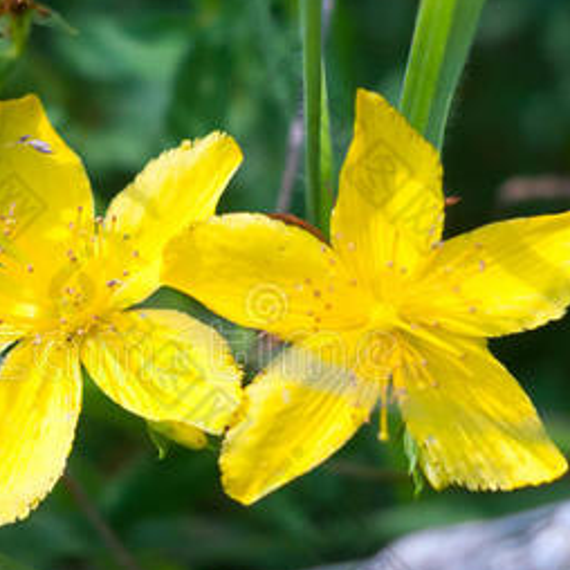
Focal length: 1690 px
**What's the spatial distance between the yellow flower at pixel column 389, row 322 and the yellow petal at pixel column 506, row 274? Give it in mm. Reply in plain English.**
Approximately 8 millimetres.

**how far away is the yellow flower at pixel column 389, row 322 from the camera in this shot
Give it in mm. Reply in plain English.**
106 millimetres from the camera.

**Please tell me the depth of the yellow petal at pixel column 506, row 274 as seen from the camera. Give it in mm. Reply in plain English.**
Looks like 104 millimetres.

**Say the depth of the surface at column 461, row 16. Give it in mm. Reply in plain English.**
Close to 96 millimetres.

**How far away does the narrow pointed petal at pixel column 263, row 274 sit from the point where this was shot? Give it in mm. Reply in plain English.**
About 104 millimetres.

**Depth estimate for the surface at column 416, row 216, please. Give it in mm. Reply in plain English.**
Depth: 103 millimetres.

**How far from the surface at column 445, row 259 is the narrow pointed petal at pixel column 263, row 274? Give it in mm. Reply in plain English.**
I get 12 millimetres.

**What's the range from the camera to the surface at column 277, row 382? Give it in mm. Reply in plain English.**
101 millimetres, roughly.

